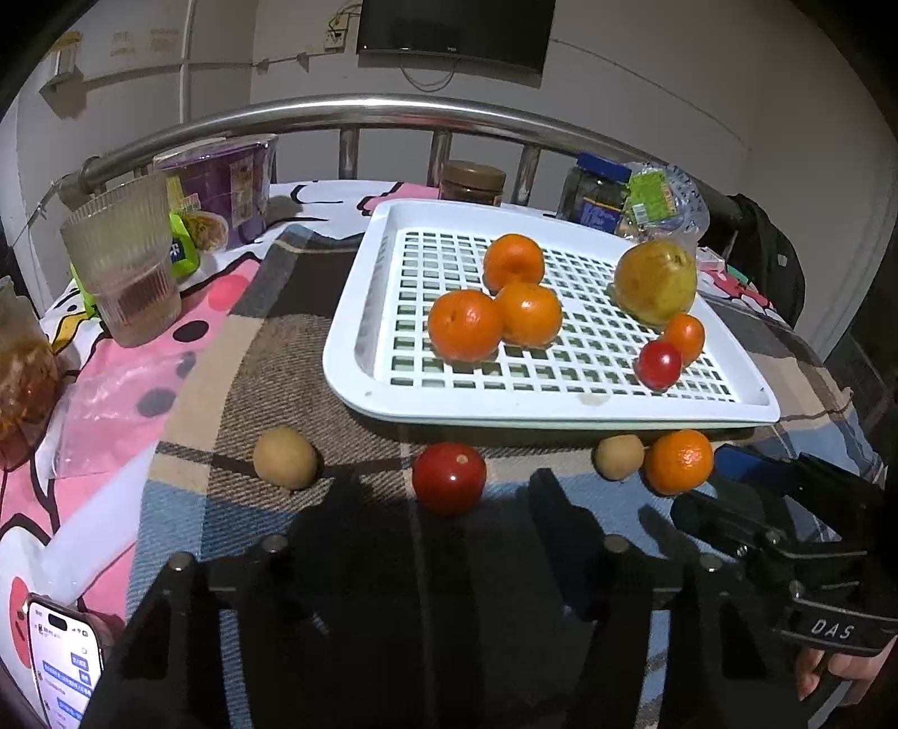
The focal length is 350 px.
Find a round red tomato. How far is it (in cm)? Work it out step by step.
Pixel: (450, 471)
Opposite edges: (412, 479), (485, 479)
Apparent size = 485 - 412 = 73 px
Actual size ~ 2.8 cm
Depth = focal length * actual size / apparent size = 350 * 2.8 / 73 = 13.4 cm
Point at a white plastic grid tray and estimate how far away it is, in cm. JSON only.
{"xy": [419, 252], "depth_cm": 26.7}
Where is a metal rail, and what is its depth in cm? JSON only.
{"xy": [344, 112], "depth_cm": 37.0}
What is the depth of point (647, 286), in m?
0.221
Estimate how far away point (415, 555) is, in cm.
12.3
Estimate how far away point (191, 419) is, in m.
0.135
